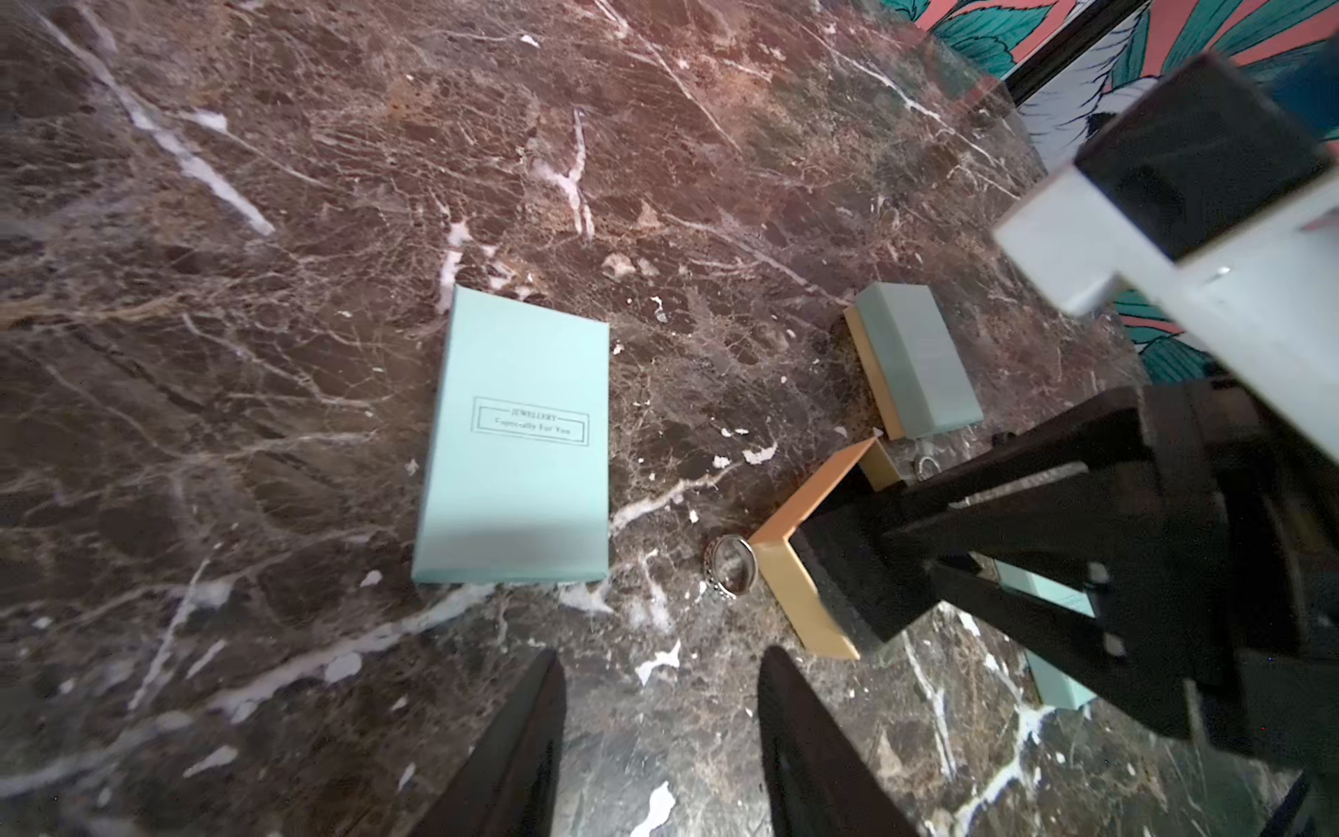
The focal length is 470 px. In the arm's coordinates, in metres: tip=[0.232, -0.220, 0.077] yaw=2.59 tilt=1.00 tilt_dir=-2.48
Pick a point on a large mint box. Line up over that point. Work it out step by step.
Large mint box: at (513, 515)
Spot straight below the gripper: (556, 661)
Gap right in the picture ≈ -0.024 m
Gap up in the picture ≈ 0.035 m
Picture right, in the arm's axes = (cos(yaw), sin(yaw)) = (cos(2.59), sin(2.59)) = (-0.852, 0.524)
Picture up, in the arm's axes = (-sin(yaw), cos(yaw)) = (-0.524, -0.852)
Move = gap right * picture right + gap up * picture up = -0.024 * (-0.852, 0.524) + 0.035 * (-0.524, -0.852) = (0.002, -0.042) m
New position = tip + move = (0.232, -0.220) + (0.002, -0.042) = (0.234, -0.262) m
Length of the move = sqrt(0.002^2 + (-0.042)^2) = 0.042 m
Already lined up (within 0.02 m)? 0.042 >= 0.02, so no
